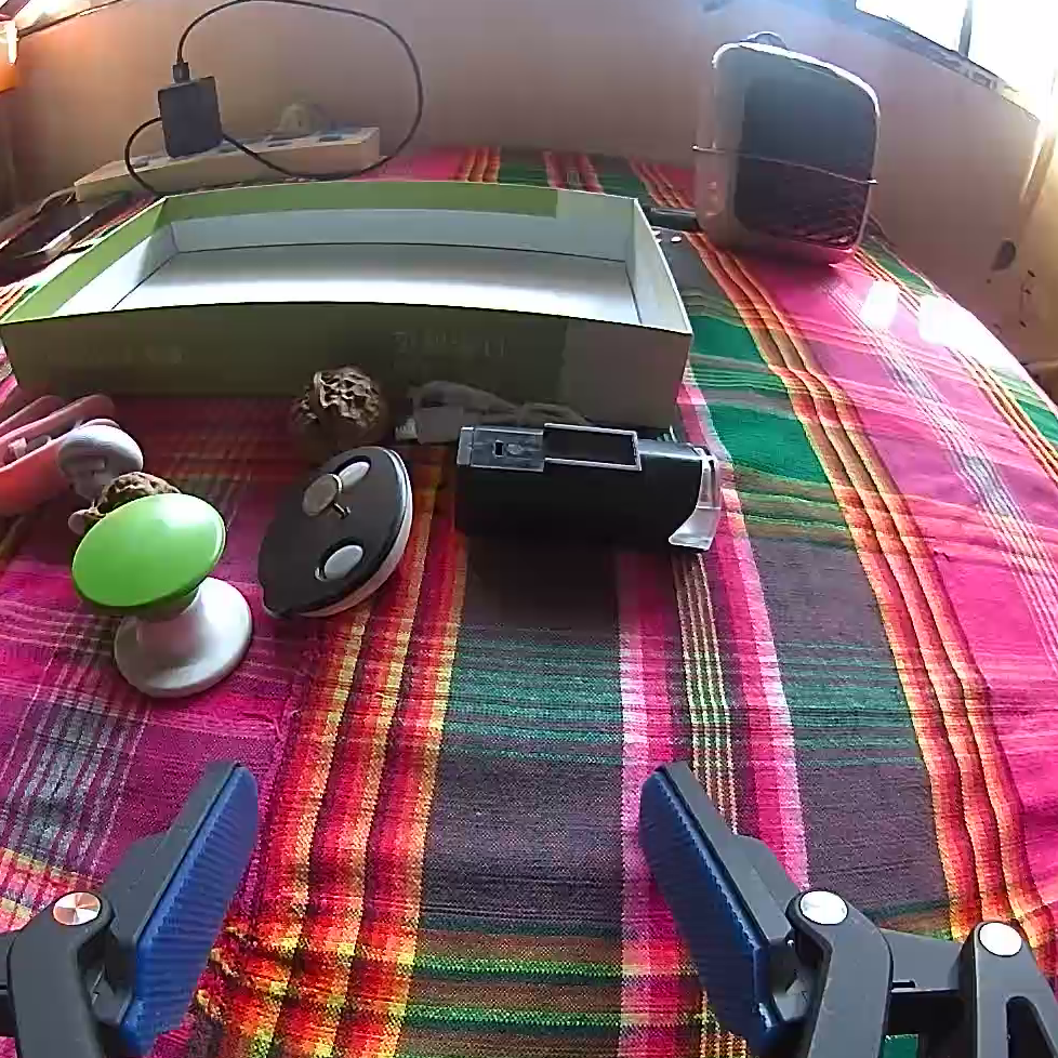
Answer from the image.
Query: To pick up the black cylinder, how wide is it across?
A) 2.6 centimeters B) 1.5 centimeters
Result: A) 2.6 centimeters
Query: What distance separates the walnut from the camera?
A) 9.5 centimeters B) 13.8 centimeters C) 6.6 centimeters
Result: B) 13.8 centimeters
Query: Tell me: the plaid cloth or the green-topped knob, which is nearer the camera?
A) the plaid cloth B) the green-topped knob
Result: B) the green-topped knob
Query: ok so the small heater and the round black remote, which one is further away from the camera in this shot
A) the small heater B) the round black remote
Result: A) the small heater
